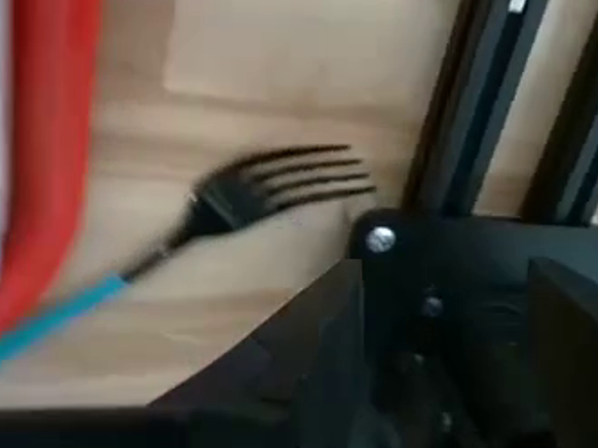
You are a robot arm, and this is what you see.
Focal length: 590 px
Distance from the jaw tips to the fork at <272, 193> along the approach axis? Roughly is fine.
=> ~10 centimetres
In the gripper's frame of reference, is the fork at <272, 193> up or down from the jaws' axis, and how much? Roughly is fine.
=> 2 centimetres down
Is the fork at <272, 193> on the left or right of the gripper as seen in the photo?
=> Left
